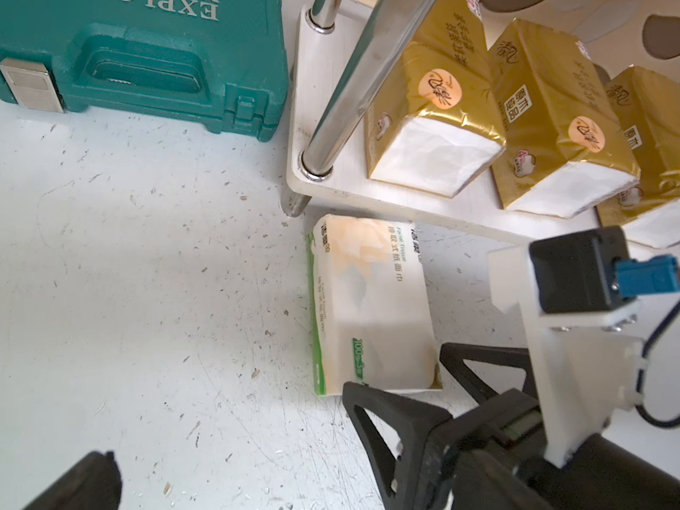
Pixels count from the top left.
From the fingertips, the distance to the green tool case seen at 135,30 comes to 331 mm.
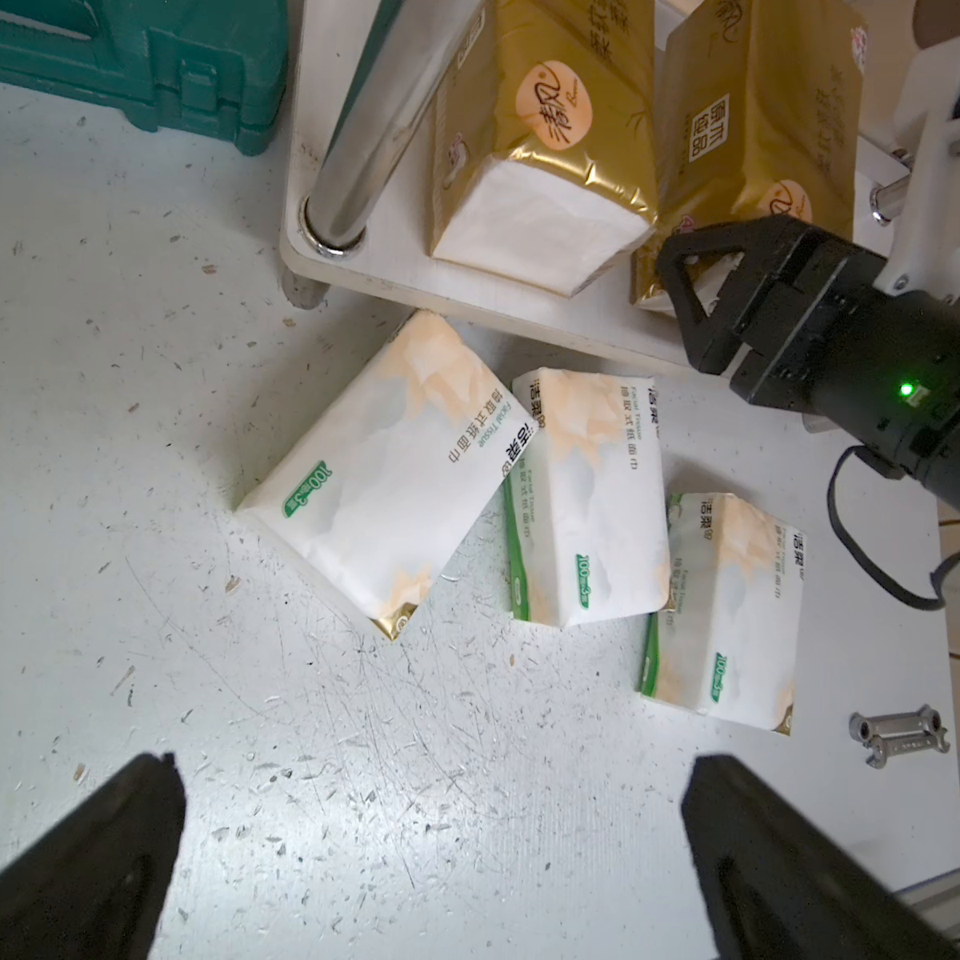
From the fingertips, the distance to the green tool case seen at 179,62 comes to 281 mm.
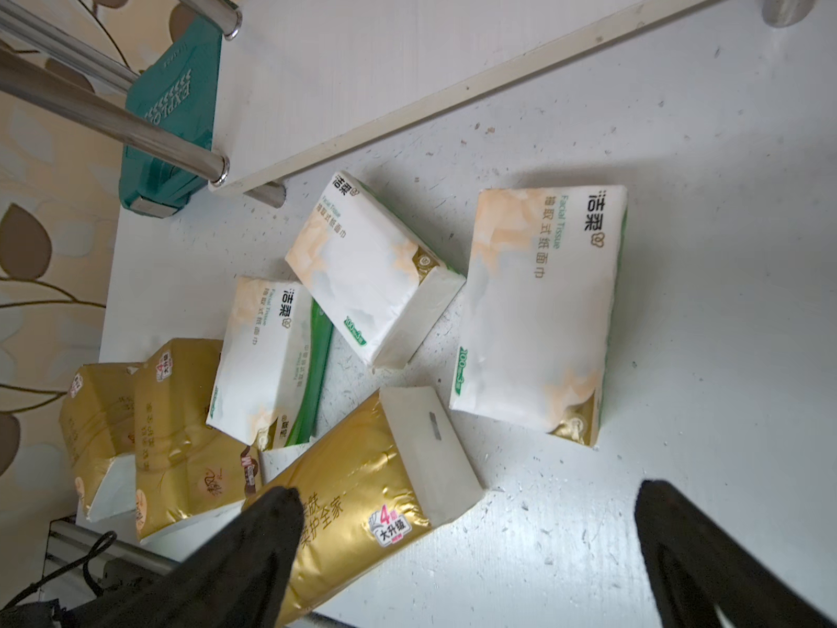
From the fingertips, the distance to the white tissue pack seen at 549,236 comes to 154 mm.
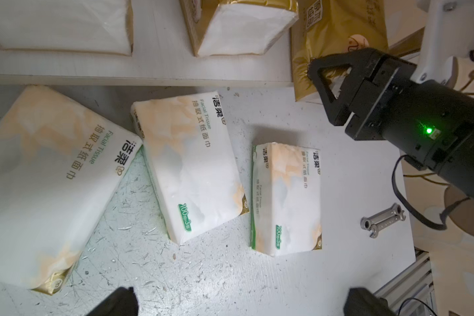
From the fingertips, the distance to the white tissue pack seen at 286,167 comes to 203 mm.
